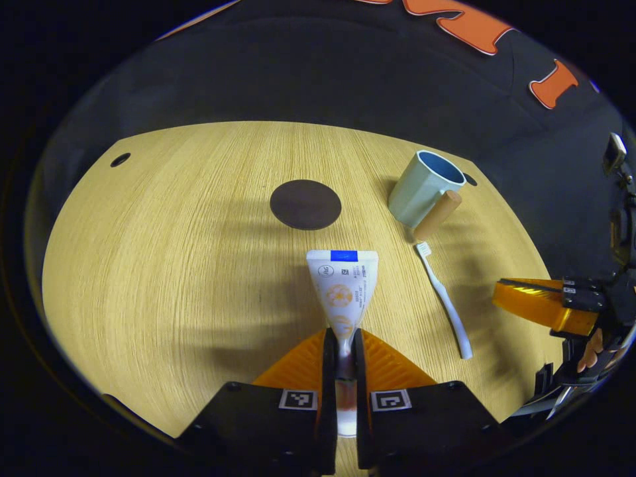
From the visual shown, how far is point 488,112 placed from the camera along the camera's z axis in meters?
0.309

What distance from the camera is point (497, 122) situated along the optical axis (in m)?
0.334

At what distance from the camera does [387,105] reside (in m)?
0.361

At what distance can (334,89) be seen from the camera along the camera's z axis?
32.5 centimetres

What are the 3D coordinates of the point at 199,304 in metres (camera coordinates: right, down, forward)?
(-0.125, 0.075, 0.187)

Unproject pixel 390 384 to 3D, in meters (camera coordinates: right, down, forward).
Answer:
(0.027, 0.066, 0.062)

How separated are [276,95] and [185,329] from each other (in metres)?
0.470

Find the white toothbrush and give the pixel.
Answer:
(446, 301)

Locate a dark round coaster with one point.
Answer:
(305, 205)

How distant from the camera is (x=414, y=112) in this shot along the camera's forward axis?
0.373 metres

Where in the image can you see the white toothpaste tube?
[343, 284]

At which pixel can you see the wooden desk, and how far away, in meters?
[171, 265], 0.204 meters

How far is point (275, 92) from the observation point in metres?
0.330

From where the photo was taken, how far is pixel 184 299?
0.610ft

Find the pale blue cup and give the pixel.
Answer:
(426, 189)

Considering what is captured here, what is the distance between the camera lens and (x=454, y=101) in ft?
1.001
